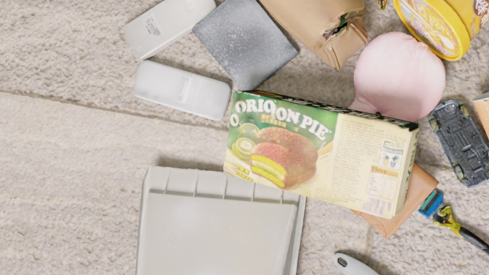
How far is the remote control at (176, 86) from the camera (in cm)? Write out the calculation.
Opposite edges: (136, 76), (228, 103)
Actual span parallel to the image plane ≈ 13.5 cm
Apparent span = √((228 − 136)² + (103 − 76)²) = 96 px
Focal length ≈ 590 px
Depth = focal length × actual span ÷ apparent span = 590 × 13.5 ÷ 96 = 83.0 cm
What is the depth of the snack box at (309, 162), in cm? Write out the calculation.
Opposite edges: (228, 130), (411, 172)
Actual span parallel to the image plane ≈ 23.8 cm
Apparent span = √((411 − 228)² + (172 − 130)²) = 188 px
Depth = focal length × actual span ÷ apparent span = 590 × 23.8 ÷ 188 = 74.7 cm
